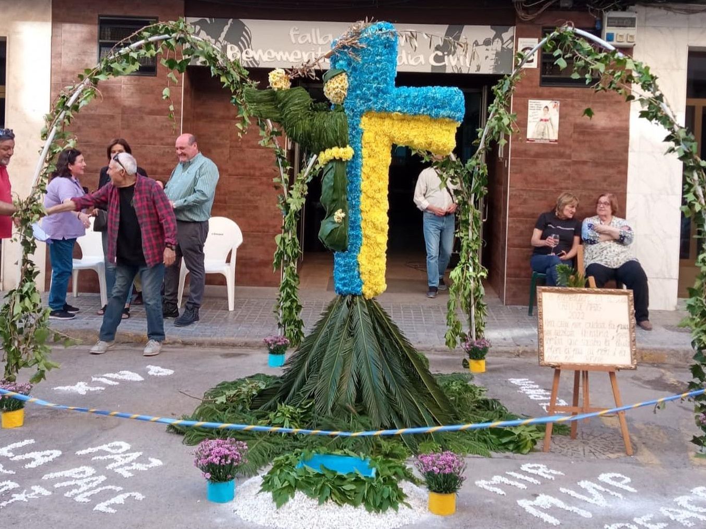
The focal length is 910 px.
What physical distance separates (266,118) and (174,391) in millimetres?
2727

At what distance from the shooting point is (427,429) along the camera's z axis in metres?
5.26

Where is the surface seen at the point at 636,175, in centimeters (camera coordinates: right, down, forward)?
(355, -112, 1134)

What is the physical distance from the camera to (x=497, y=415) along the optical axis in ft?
21.9

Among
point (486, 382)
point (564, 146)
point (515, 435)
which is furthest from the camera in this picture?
point (564, 146)

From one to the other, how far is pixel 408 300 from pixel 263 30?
3.93 metres

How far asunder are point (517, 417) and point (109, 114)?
23.5ft

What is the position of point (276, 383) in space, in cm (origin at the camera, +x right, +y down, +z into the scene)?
(-55, 86, 658)

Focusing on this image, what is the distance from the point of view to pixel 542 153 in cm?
1136

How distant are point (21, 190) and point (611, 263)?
7.39 m

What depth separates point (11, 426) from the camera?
6501mm

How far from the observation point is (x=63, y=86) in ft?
37.5

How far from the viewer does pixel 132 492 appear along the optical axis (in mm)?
5282

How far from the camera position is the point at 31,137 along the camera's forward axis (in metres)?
11.5

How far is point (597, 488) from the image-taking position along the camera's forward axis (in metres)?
5.47

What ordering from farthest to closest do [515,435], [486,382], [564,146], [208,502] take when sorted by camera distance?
[564,146]
[486,382]
[515,435]
[208,502]

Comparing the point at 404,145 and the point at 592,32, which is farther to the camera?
the point at 592,32

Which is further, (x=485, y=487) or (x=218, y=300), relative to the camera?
(x=218, y=300)

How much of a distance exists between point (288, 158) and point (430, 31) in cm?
253

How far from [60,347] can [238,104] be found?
3.30 meters

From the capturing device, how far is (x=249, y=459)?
5.60 meters

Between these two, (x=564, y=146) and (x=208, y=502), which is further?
(x=564, y=146)

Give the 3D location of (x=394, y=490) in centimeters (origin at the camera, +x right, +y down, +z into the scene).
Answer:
(23, 127, 509)
